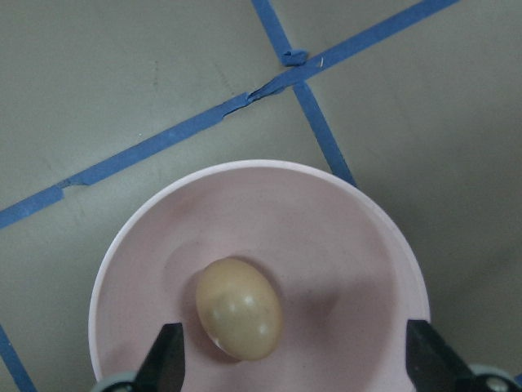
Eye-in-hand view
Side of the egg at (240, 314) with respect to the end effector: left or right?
Left.
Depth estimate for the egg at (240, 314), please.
192 mm.
